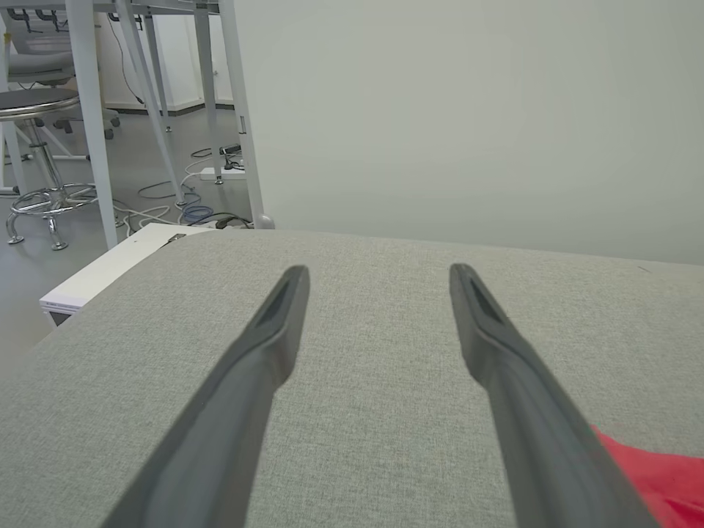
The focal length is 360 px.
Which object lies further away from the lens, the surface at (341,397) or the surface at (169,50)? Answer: The surface at (169,50).
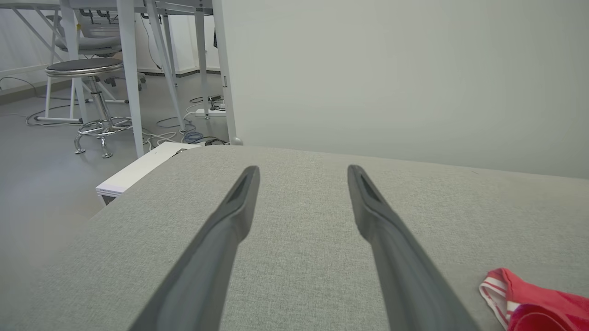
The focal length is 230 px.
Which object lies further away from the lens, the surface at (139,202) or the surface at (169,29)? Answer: The surface at (169,29).
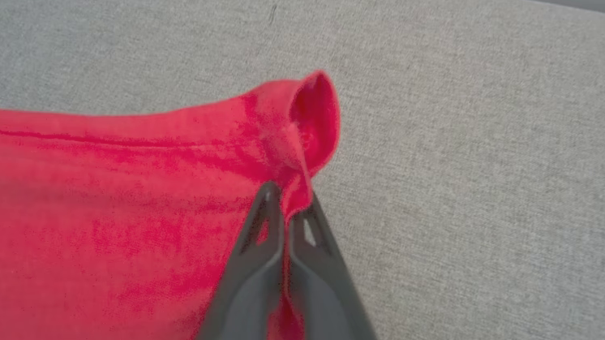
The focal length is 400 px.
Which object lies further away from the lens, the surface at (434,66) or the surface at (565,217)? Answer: The surface at (434,66).
